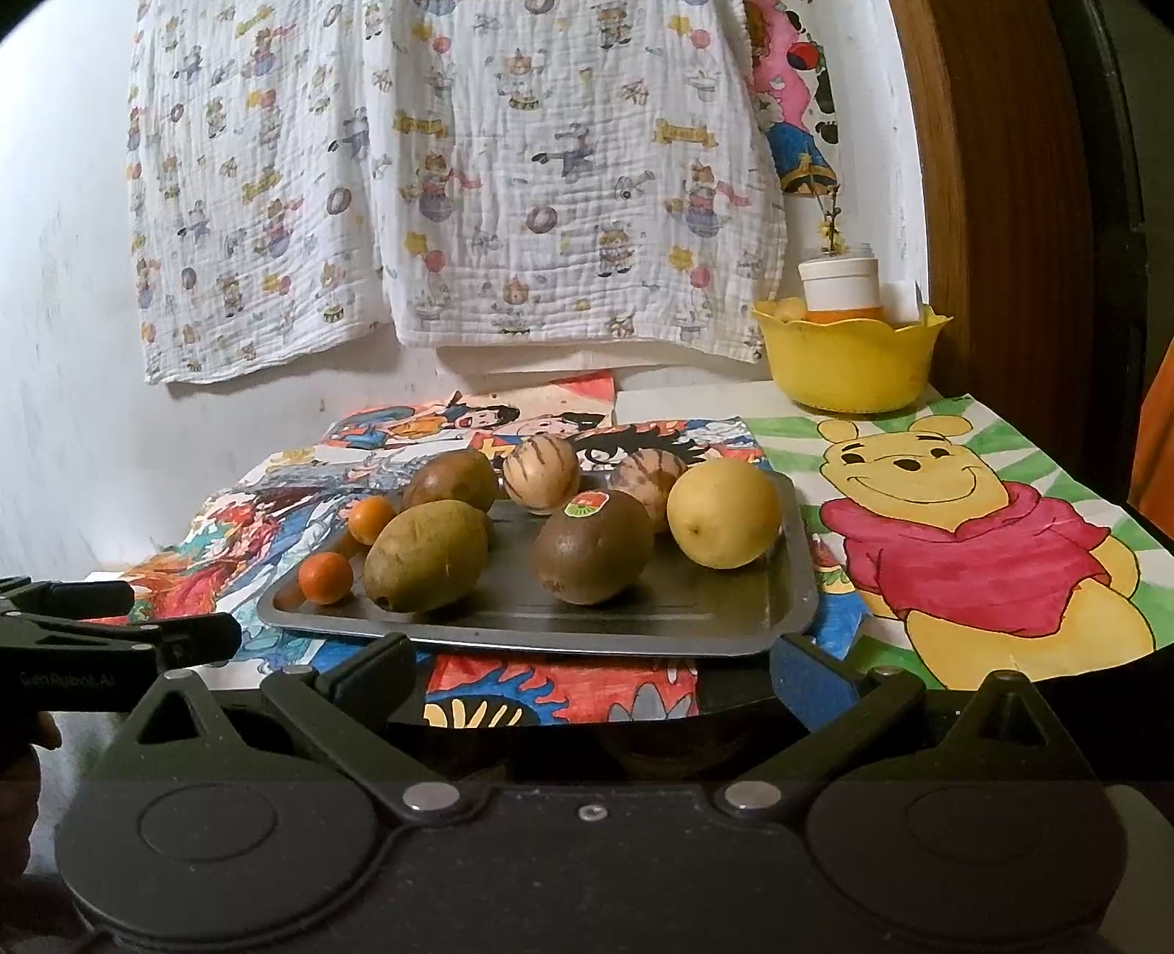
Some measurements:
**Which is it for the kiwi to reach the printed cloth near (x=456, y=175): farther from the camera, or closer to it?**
farther

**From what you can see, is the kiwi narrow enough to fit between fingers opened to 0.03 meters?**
no

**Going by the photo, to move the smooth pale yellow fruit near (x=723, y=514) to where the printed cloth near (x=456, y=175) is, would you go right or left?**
left

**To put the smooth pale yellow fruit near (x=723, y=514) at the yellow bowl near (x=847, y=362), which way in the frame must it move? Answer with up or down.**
up

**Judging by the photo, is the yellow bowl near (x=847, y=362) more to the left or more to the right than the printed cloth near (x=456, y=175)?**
right

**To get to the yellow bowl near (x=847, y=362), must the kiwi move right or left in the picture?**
right

